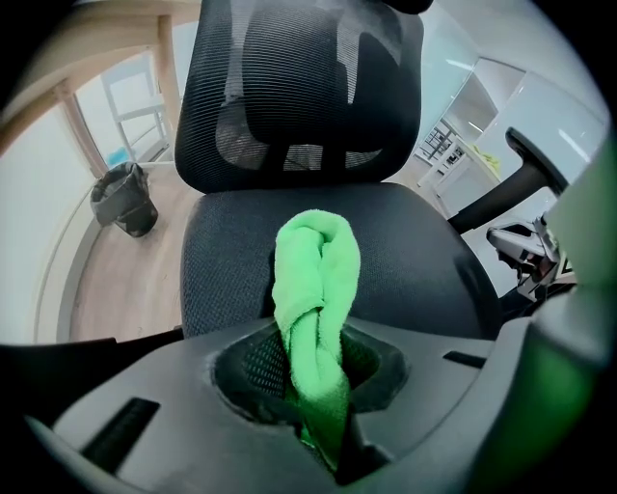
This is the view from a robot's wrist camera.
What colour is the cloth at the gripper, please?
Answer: The cloth is bright green.
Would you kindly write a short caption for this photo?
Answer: A gripper with a folded green cloth faces a black mesh-backed office chair.
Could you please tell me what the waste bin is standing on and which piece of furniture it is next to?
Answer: The waste bin is standing on the floor next to the office chair.
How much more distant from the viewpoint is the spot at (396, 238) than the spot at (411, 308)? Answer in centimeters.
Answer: 5.8
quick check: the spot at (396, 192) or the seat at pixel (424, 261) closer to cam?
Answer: seat at pixel (424, 261)
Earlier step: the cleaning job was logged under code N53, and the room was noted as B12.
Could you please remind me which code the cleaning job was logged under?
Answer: The cleaning job was logged under code N53.
